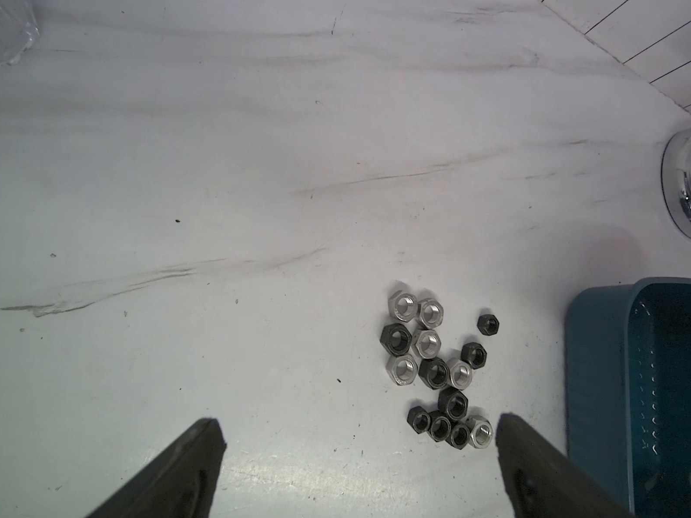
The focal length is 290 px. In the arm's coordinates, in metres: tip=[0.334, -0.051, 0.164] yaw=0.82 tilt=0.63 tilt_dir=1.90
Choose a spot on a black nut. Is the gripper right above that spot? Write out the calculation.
Black nut: pixel (395, 338)
Where the gripper would land: (286, 344)
Error right in the image ≈ 0.095 m
Error up in the image ≈ 0.000 m
Image right, in the arm's axes = (cos(yaw), sin(yaw)) = (cos(0.82), sin(0.82)) = (0.682, 0.731)
Image up, in the arm's axes = (-sin(yaw), cos(yaw)) = (-0.731, 0.682)
Move = error right × image right + error up × image up = 0.095 × (0.682, 0.731) + 0.000 × (-0.731, 0.682) = (0.065, 0.069) m
Goal = tip + move = (0.334, -0.051) + (0.065, 0.069) = (0.399, 0.018) m
Distance to move = √(0.065² + 0.069²) = 0.095 m
Lined up (within 0.02 m)? 0.095 ≥ 0.02, so no
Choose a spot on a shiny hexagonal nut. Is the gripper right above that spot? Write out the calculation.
Shiny hexagonal nut: pixel (401, 366)
Where the gripper would land: (286, 344)
Error right in the image ≈ 0.100 m
Error up in the image ≈ -0.024 m
Image right, in the arm's axes = (cos(yaw), sin(yaw)) = (cos(0.82), sin(0.82)) = (0.682, 0.731)
Image up, in the arm's axes = (-sin(yaw), cos(yaw)) = (-0.731, 0.682)
Move = error right × image right + error up × image up = 0.100 × (0.682, 0.731) + (-0.024) × (-0.731, 0.682) = (0.086, 0.057) m
Goal = tip + move = (0.334, -0.051) + (0.086, 0.057) = (0.420, 0.006) m
Distance to move = √(0.086² + 0.057²) = 0.103 m
Lined up (within 0.02 m)? 0.103 ≥ 0.02, so no
